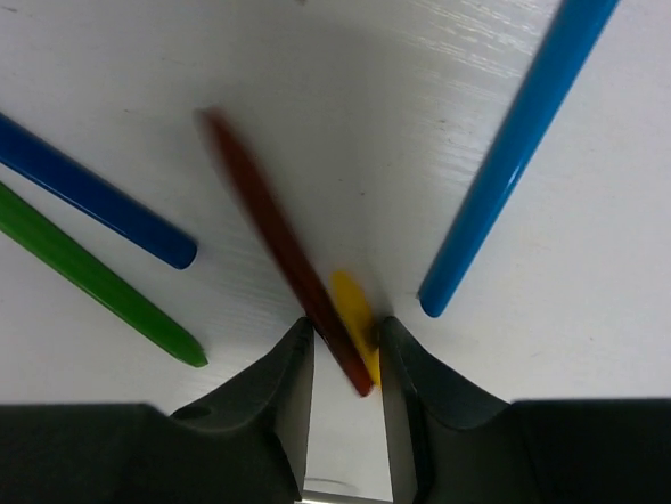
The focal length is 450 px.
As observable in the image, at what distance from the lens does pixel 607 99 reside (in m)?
0.093

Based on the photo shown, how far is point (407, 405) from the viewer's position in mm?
78

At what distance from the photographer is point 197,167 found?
4.29 inches

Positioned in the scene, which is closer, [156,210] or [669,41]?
[669,41]

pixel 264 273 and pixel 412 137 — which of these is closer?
pixel 412 137

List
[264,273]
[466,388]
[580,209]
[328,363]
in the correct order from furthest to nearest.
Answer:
[328,363]
[264,273]
[580,209]
[466,388]

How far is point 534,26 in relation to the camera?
0.084 meters

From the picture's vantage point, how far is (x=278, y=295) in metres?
0.139

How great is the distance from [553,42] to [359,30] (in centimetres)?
3.8

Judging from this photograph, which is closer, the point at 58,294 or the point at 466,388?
the point at 466,388

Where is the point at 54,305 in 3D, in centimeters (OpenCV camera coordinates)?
(-9.0, 1.7, 14.6)

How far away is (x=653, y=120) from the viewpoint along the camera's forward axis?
0.096m

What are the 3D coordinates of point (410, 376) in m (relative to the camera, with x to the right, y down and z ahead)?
(0.015, 0.025, 0.090)

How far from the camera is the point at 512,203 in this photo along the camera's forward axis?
0.368 ft

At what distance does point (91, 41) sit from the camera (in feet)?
0.295

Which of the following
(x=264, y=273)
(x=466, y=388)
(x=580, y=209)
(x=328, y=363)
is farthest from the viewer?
(x=328, y=363)

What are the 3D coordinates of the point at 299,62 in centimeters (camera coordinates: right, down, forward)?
(-0.7, -3.8, 9.1)

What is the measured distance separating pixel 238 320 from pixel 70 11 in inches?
3.70

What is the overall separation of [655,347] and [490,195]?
98 millimetres

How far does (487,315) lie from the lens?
0.142m

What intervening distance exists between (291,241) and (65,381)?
0.398 ft

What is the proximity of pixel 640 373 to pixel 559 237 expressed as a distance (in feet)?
0.275

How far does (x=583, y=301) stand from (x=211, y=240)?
0.373 ft
